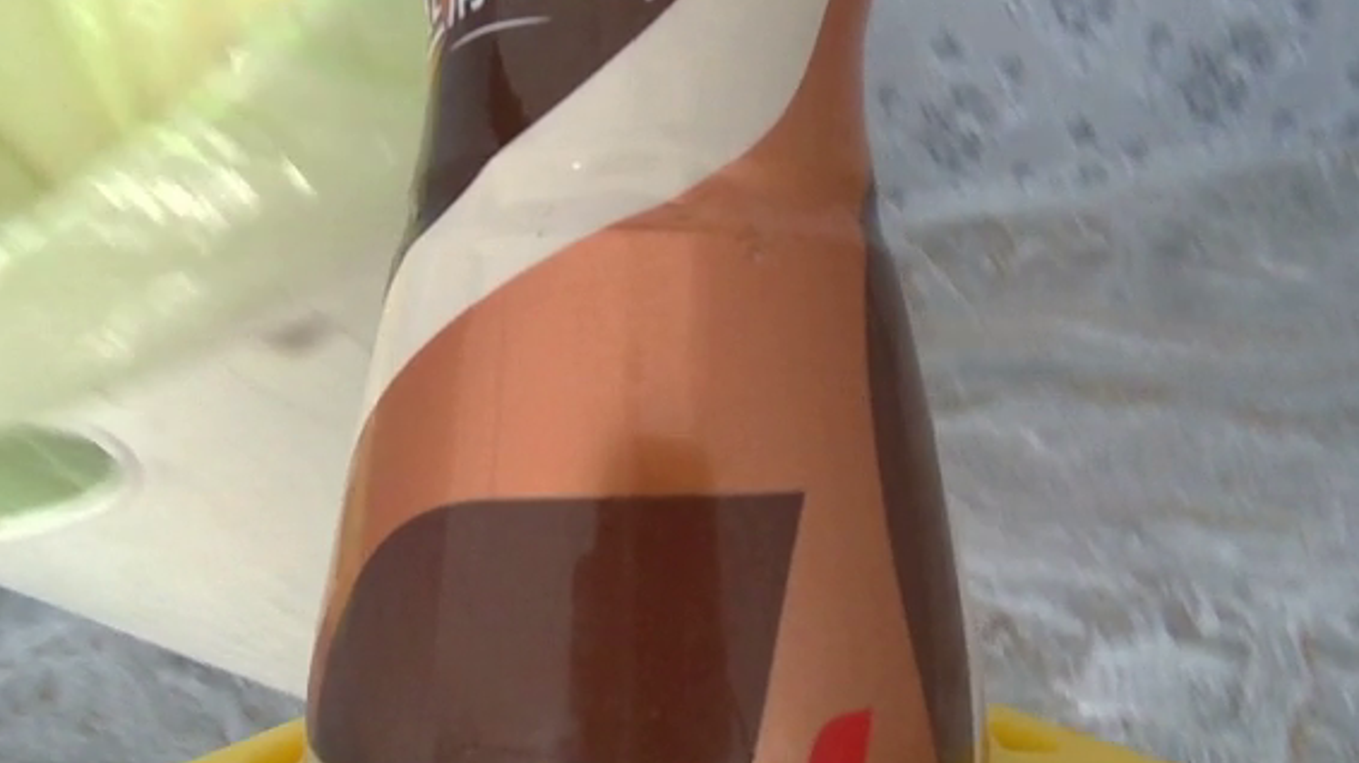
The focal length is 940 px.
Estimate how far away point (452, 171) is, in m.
0.068
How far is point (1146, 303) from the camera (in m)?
0.404
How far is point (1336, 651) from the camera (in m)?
0.310
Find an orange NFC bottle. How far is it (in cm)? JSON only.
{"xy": [642, 706], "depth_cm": 5.4}
